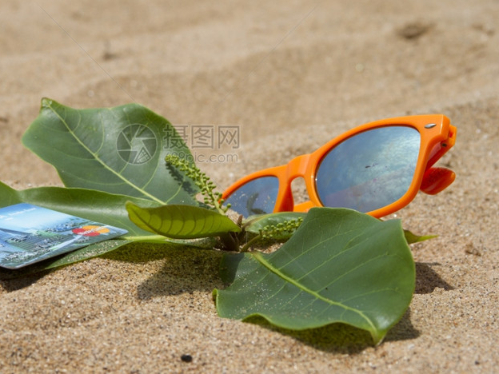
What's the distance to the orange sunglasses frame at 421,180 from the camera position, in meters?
about 0.447 meters
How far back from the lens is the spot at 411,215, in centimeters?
about 52.0 centimeters
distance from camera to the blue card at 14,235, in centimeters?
about 44.1 centimeters
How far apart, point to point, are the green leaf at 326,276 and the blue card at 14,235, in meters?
about 0.138 meters
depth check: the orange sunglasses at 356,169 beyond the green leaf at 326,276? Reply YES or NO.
YES
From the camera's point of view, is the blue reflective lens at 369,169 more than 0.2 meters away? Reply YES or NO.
YES
